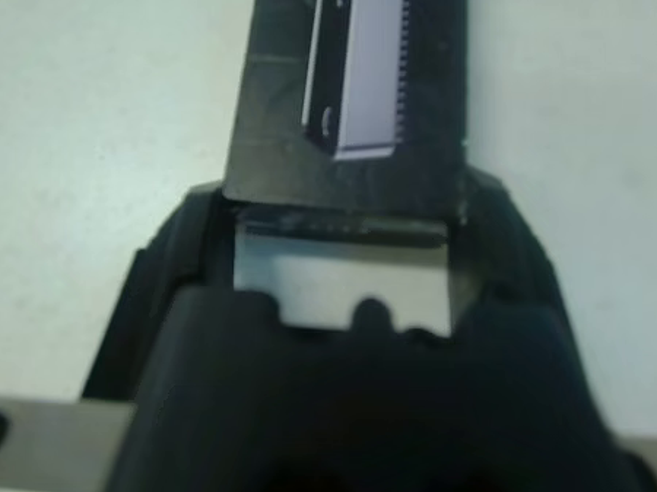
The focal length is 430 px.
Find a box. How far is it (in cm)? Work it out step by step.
Location: (351, 117)
Edges: (248, 42), (464, 43)
Apparent size = √((464 − 248)² + (43 − 42)²) = 216 px
Real size ≈ 5.3 cm
Depth = focal length × real size / apparent size = 430 × 5.3 / 216 = 10.6 cm
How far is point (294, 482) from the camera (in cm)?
4.2
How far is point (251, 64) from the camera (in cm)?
10.7
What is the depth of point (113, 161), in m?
0.128
